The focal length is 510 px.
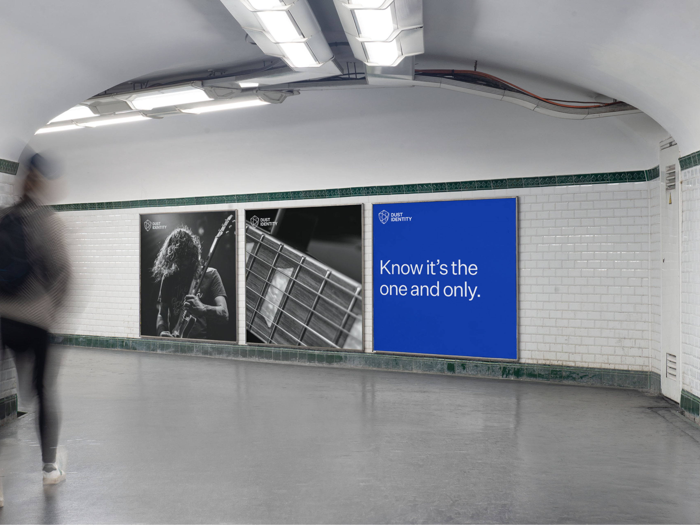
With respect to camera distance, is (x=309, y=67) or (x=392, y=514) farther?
(x=309, y=67)

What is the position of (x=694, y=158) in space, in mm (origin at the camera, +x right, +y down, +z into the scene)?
(3111, -945, 4685)

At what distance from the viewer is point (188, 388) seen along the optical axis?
6.04 metres

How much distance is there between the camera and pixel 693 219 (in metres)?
4.74

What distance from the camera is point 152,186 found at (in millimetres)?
8582

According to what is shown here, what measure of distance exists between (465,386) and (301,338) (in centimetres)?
257

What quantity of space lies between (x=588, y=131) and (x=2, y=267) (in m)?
5.95

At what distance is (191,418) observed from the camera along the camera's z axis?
15.8ft

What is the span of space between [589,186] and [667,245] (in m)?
1.12

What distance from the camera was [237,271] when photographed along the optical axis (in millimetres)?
8063

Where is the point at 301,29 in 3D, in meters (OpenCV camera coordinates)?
(-0.36, -1.72, 3.75)

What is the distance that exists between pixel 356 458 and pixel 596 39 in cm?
367

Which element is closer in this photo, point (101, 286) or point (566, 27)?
point (566, 27)

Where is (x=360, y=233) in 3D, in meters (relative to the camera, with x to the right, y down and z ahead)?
(0.15, -0.41, 7.28)

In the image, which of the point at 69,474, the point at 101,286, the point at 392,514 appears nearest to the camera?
the point at 392,514

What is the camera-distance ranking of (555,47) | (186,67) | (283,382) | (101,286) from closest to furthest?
(555,47)
(186,67)
(283,382)
(101,286)

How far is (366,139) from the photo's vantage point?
6987mm

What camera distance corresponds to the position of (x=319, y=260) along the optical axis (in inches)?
294

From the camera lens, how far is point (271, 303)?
7787 mm

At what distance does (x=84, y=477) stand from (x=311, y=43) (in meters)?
3.61

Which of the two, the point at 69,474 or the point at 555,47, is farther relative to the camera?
the point at 555,47

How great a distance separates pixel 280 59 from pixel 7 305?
3359 millimetres

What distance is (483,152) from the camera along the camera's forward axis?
21.6 ft
